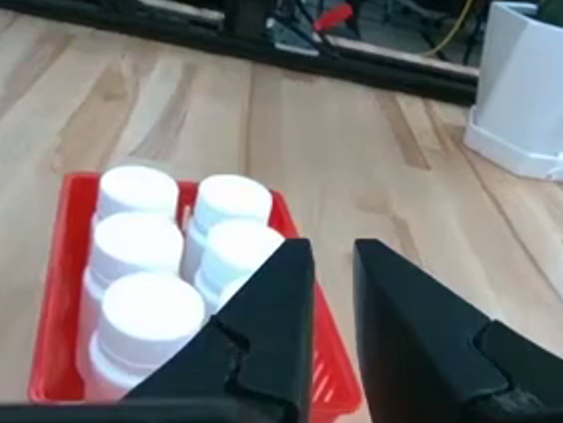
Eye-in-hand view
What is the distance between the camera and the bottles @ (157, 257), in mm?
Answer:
approximately 260 millimeters
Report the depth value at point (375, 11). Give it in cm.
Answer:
approximately 355.2 centimeters
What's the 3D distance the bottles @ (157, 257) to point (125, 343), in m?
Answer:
approximately 0.046 meters
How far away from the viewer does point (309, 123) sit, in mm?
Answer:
approximately 620 millimeters
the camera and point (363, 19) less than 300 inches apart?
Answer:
yep
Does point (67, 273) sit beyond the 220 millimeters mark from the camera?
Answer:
yep
